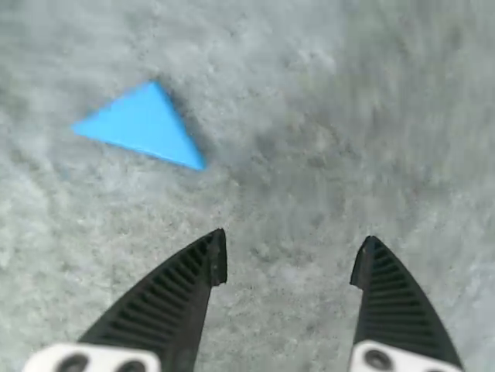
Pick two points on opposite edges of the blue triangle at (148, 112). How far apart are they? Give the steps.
True size ≈ 2.5 cm
Edge pixels: (137, 151), (157, 82)
Size in the image = √((157 − 137)² + (151 − 82)²) = 72 px
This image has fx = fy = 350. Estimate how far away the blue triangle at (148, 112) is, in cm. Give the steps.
Distance = focal length × true size / size in the image = 350 × 2.5 / 72 = 12.2 cm
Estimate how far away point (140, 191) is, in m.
0.138
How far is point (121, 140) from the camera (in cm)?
12.5
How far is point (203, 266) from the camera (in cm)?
10.8
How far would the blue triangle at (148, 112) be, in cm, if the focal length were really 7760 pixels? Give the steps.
Distance = focal length × true size / size in the image = 7760 × 2.5 / 72 = 269.4 cm
